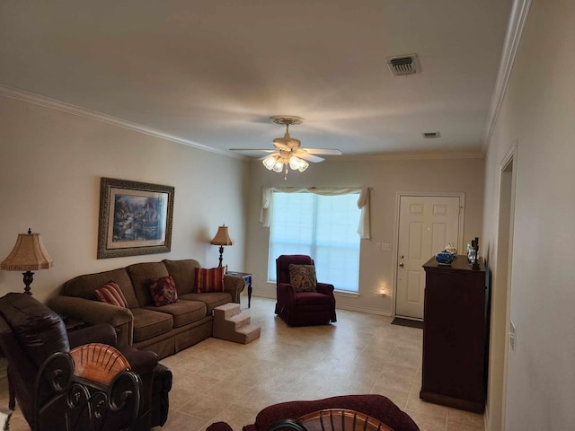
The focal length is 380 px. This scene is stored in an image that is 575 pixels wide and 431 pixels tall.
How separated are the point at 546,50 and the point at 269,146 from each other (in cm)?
482

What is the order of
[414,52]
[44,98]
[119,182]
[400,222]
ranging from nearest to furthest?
1. [414,52]
2. [44,98]
3. [119,182]
4. [400,222]

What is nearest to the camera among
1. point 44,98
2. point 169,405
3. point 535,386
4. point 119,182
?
point 535,386

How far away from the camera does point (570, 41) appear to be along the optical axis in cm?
106

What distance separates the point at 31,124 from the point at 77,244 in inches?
51.6

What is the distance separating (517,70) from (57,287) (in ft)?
14.5

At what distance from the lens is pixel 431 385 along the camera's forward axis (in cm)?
340

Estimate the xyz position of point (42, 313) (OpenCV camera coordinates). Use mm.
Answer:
(-1503, 604, 2346)

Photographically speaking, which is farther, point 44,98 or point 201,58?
point 44,98

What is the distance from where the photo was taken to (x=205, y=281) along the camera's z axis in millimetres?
5402

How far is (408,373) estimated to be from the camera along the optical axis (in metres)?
3.98

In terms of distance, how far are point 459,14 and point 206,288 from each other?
4.48 meters

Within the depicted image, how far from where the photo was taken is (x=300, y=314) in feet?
18.0

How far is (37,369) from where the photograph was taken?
2.31 meters

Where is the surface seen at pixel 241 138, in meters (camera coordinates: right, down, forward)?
(-0.65, -1.09, 5.40)

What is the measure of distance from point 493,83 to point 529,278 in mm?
1945

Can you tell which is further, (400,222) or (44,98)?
(400,222)

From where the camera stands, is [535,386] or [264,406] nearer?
[535,386]

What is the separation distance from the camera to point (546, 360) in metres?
1.15

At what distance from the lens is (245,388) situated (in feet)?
11.6

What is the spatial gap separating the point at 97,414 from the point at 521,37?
8.26 ft

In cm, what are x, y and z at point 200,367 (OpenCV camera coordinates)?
(-89, 157, 394)

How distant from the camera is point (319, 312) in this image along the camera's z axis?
5.61 meters
